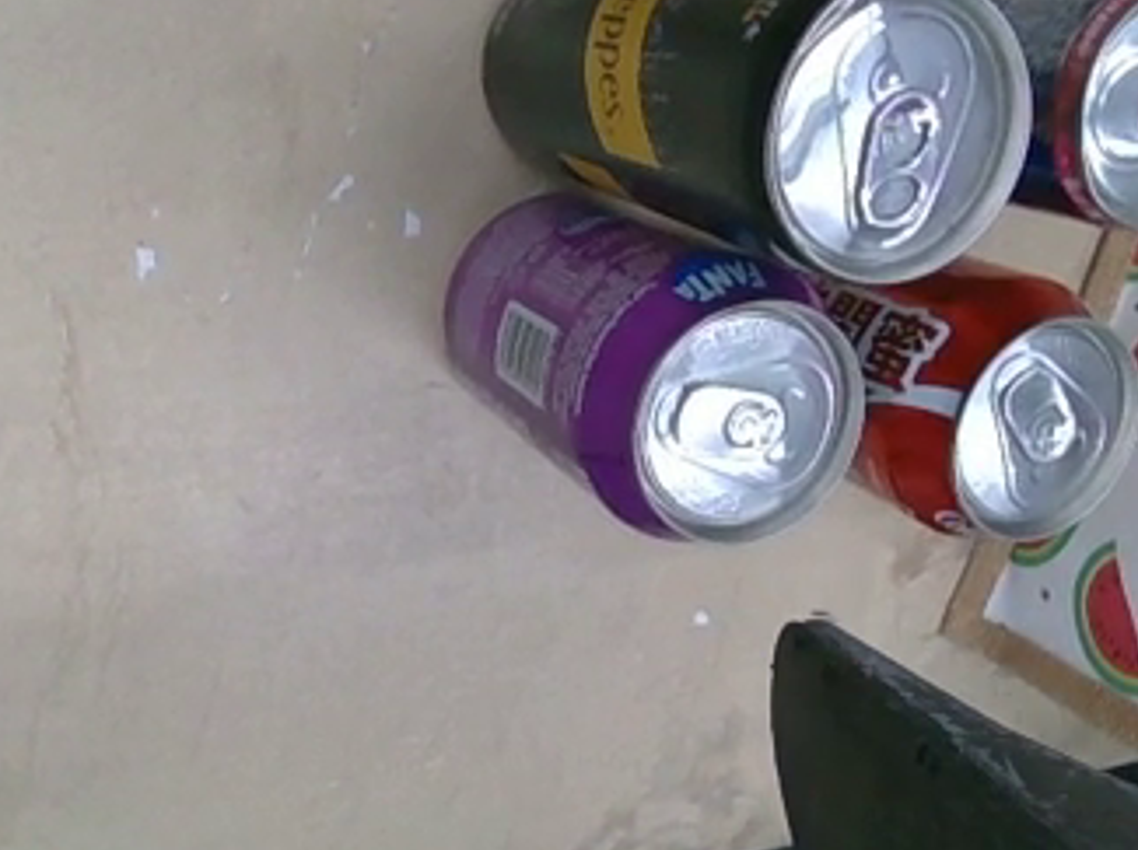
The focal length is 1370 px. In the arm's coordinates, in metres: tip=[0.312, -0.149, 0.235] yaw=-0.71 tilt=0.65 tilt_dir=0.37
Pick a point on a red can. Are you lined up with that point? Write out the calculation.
Red can: at (1003, 397)
Going straight down, the gripper lands at: (111, 306)
Offset right in the image ~ 0.181 m
Offset up in the image ~ -0.011 m
Image right, in the arm's axes = (cos(yaw), sin(yaw)) = (cos(-0.71), sin(-0.71)) = (0.758, -0.652)
Image up, in the arm's axes = (-sin(yaw), cos(yaw)) = (0.652, 0.758)
Move = offset right * image right + offset up * image up = 0.181 * (0.758, -0.652) + (-0.011) * (0.652, 0.758) = (0.130, -0.126) m
Target = tip + move = (0.312, -0.149) + (0.130, -0.126) = (0.442, -0.275) m
Length of the move = sqrt(0.130**2 + (-0.126)**2) = 0.181 m
Lined up (within 0.02 m)? 0.181 >= 0.02, so no
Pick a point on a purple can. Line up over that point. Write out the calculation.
Purple can: at (677, 369)
Going straight down, the gripper lands at: (111, 306)
Offset right in the image ~ 0.099 m
Offset up in the image ~ 0.001 m
Image right, in the arm's axes = (cos(yaw), sin(yaw)) = (cos(-0.71), sin(-0.71)) = (0.758, -0.652)
Image up, in the arm's axes = (-sin(yaw), cos(yaw)) = (0.652, 0.758)
Move = offset right * image right + offset up * image up = 0.099 * (0.758, -0.652) + 0.001 * (0.652, 0.758) = (0.076, -0.064) m
Target = tip + move = (0.312, -0.149) + (0.076, -0.064) = (0.388, -0.213) m
Length of the move = sqrt(0.076**2 + (-0.064)**2) = 0.099 m
Lined up before the move (within 0.02 m)? 0.099 >= 0.02, so no
